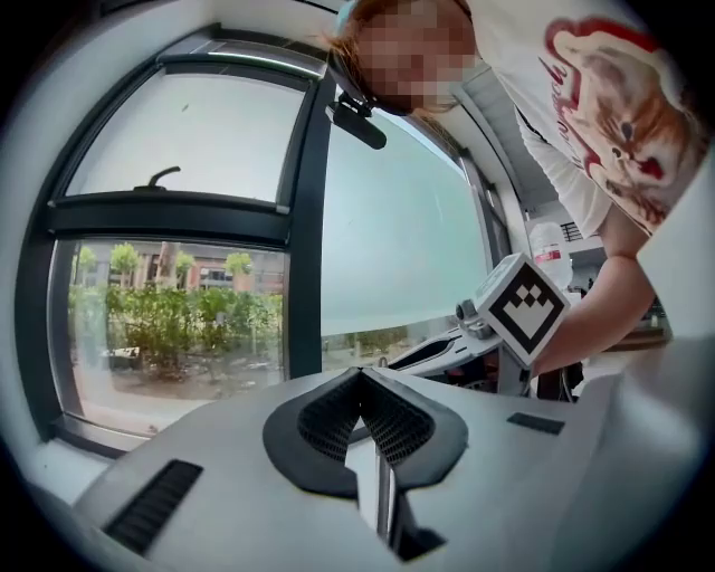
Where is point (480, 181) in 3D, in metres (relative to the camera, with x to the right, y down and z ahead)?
(1.388, -1.145, 1.491)

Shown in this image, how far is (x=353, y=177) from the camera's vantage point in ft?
2.034

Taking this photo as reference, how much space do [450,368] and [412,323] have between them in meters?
0.641

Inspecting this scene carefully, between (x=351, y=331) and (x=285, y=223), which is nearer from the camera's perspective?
(x=285, y=223)

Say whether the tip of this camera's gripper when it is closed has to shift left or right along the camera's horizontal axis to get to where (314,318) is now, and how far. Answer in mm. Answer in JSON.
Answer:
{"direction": "left", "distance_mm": 108}

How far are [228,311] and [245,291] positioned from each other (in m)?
0.071

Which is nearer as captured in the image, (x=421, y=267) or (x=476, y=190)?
(x=421, y=267)

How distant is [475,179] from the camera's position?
1.508 metres

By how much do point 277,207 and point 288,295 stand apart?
0.736ft

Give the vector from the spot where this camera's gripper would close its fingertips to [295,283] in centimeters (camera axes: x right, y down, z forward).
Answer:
(-14.8, -5.2, 25.6)

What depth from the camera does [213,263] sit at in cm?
36.8

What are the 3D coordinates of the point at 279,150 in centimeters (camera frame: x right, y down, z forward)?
(-24.7, -42.0, 42.6)

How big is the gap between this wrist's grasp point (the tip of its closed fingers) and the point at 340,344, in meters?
0.455

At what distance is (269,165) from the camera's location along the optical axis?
1.343 ft

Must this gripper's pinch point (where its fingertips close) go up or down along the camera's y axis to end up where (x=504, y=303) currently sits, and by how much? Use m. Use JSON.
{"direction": "up", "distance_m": 0.038}

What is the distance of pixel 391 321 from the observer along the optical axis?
0.655 metres

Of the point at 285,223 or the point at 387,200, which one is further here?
the point at 387,200

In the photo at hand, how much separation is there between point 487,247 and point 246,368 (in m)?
1.977

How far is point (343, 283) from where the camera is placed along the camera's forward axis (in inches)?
21.78

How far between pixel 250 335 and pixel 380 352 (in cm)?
46.1

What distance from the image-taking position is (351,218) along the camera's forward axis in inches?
23.40

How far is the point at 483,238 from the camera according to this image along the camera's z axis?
1.446 m

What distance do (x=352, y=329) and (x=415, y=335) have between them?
0.354 meters

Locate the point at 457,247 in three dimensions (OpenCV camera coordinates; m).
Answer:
(0.686, -0.244, 1.057)

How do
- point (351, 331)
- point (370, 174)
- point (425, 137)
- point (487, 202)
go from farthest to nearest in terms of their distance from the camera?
point (487, 202)
point (425, 137)
point (370, 174)
point (351, 331)

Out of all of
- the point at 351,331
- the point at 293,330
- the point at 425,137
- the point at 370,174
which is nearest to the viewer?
the point at 293,330

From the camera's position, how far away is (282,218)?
15.36 inches
